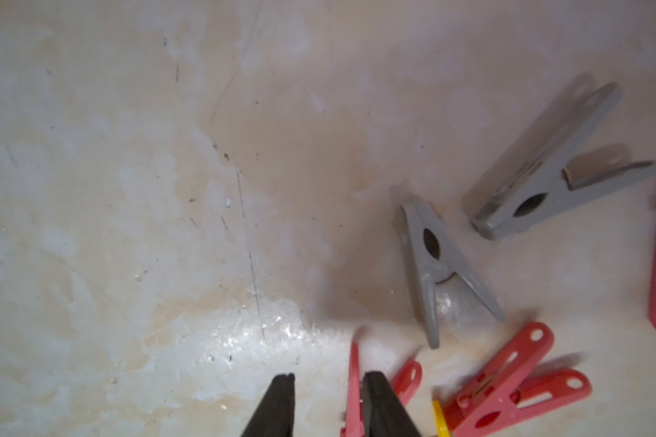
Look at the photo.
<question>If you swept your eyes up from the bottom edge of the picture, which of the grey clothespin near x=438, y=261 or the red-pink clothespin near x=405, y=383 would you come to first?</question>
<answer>the red-pink clothespin</answer>
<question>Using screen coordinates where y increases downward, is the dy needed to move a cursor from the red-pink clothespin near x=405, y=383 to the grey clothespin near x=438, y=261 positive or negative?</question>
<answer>negative</answer>
